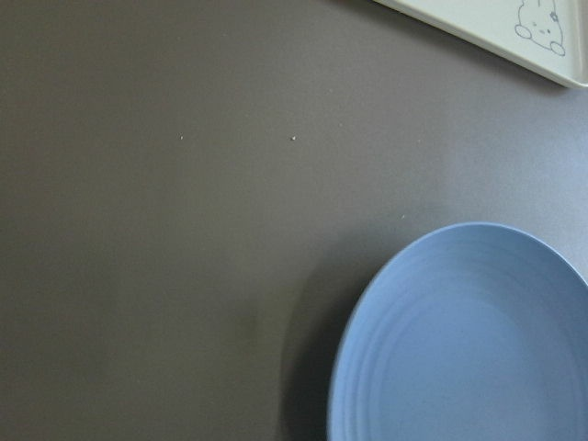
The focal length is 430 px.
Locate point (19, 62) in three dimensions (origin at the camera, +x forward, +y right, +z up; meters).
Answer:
(0.210, -0.136, 0.080)

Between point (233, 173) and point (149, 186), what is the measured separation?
0.151 feet

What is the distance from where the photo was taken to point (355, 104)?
282 mm

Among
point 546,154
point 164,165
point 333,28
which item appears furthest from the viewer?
point 546,154

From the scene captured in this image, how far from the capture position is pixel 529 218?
322mm

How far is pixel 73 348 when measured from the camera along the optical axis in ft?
0.636

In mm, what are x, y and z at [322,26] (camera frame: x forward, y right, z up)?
(285, 19, 131)

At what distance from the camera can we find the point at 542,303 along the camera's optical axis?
29.3 cm

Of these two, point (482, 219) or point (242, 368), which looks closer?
point (242, 368)

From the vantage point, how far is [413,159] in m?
0.291

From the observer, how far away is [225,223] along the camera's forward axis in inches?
9.15

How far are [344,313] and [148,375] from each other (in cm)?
11.0

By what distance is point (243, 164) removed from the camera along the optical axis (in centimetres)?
24.3

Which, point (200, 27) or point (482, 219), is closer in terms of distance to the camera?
point (200, 27)

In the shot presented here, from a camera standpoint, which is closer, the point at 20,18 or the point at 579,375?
the point at 20,18

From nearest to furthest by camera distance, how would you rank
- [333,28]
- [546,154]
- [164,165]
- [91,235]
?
[91,235], [164,165], [333,28], [546,154]

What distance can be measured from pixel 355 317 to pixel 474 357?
0.108m

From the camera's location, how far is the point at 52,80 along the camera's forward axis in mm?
214

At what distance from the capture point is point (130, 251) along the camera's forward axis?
21.1 cm

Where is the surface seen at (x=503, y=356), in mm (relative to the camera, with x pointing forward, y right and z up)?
(281, 137, -88)

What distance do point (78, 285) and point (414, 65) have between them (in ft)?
0.854

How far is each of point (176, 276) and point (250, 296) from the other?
0.040m

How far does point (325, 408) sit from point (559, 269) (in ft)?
0.598
